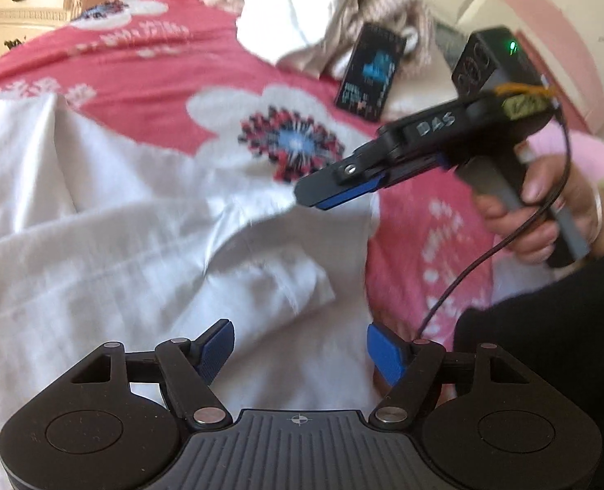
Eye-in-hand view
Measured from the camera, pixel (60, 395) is 5.2cm away.
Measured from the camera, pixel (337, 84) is 44.7cm away.
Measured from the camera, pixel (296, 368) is 19.1cm away.
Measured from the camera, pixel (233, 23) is 45.5cm away.
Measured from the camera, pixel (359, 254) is 27.1cm away.
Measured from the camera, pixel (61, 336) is 12.0cm away.
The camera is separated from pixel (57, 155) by 16.3cm.
